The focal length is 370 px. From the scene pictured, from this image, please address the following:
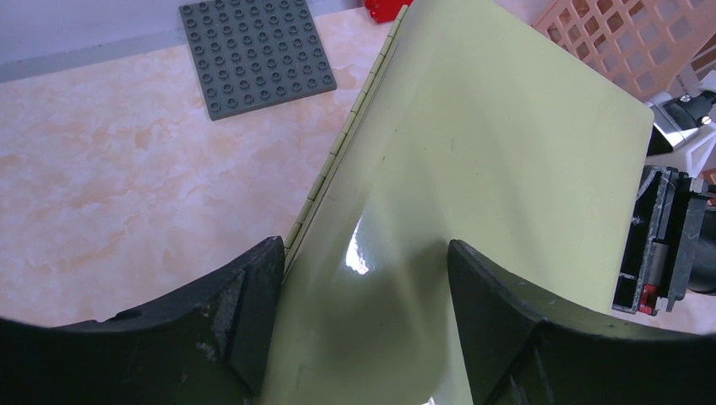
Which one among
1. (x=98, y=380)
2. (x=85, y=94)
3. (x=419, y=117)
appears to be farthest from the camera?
(x=85, y=94)

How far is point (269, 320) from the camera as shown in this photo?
4.94 inches

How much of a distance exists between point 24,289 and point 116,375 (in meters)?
0.351

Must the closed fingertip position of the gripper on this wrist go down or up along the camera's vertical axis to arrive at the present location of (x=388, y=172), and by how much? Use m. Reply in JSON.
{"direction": "up", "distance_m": 0.031}

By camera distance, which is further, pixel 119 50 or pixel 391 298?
pixel 119 50

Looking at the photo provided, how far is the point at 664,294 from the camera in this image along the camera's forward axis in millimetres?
231

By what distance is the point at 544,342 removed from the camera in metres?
0.068

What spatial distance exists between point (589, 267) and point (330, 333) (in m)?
0.127

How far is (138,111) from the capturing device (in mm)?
347

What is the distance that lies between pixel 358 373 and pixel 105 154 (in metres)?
0.327

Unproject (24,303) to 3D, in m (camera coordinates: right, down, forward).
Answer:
(-0.281, 0.083, 0.298)

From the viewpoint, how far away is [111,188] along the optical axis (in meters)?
0.328

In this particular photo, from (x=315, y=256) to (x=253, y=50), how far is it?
0.992 ft

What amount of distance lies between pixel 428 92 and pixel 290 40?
0.271 m

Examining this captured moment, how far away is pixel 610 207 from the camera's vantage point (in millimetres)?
181

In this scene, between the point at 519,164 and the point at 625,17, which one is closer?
the point at 519,164

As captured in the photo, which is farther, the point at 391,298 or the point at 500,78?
the point at 500,78

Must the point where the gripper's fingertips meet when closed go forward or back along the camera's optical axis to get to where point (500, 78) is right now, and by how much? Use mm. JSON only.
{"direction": "forward", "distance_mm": 19}

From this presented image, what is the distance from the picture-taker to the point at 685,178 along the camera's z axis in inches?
9.24

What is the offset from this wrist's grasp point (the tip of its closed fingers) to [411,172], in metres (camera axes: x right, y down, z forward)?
(0.019, -0.032, 0.001)

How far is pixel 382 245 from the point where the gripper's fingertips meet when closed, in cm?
1.0

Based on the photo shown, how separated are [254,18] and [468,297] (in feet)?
1.218

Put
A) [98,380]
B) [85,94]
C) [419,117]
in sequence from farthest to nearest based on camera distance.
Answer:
[85,94] > [419,117] > [98,380]

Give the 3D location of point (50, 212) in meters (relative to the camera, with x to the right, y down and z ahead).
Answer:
(-0.276, 0.009, 0.317)

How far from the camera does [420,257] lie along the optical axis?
0.483 ft

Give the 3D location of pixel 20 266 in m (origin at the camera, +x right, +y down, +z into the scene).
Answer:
(-0.289, 0.054, 0.304)

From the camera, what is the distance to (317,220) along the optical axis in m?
0.144
